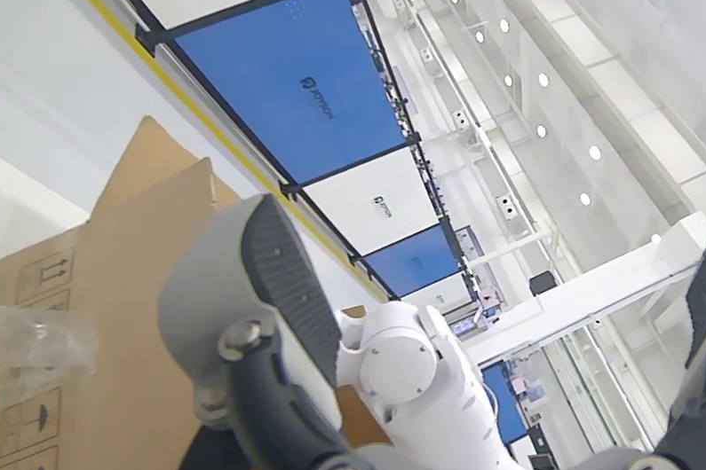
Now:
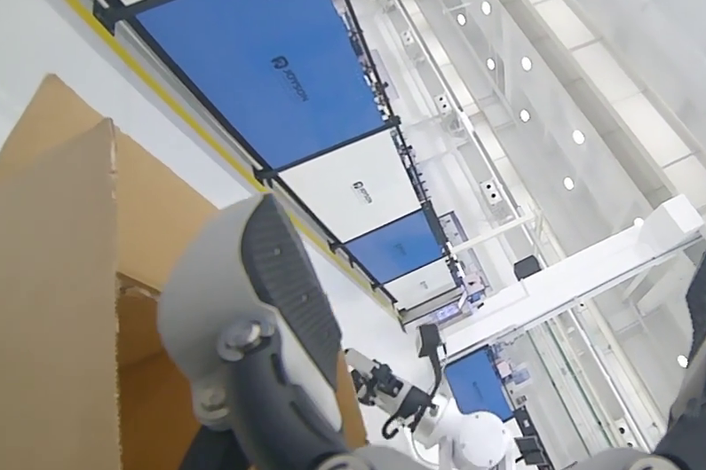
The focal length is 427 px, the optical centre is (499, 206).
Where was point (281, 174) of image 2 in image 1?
[306, 188]
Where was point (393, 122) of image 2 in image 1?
[414, 139]
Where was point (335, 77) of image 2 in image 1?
[359, 95]
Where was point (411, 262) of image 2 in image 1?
[428, 275]
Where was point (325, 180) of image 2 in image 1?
[347, 195]
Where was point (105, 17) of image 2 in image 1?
[146, 40]
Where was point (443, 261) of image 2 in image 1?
[459, 275]
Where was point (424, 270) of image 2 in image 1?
[441, 284]
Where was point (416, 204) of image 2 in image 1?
[434, 218]
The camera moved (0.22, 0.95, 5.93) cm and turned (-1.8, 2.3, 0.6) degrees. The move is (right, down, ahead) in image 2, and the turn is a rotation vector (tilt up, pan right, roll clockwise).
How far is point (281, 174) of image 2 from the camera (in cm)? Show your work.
Same point in image 1: (306, 188)
Lens distortion: small
Without the rotation = (306, 188) rotated by (1.8, -2.3, -0.6) degrees = (284, 176)
Disparity in x = 284 − 281 = 3 px, too small to triangulate
Depth ≈ 325.3 cm
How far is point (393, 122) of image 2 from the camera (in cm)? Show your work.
Same point in image 1: (414, 139)
Lens distortion: small
Without the rotation = (414, 139) rotated by (1.8, -2.3, -0.6) degrees = (395, 126)
Disparity in y = 126 − 122 = 4 px, too small to triangulate
Depth ≈ 339.9 cm
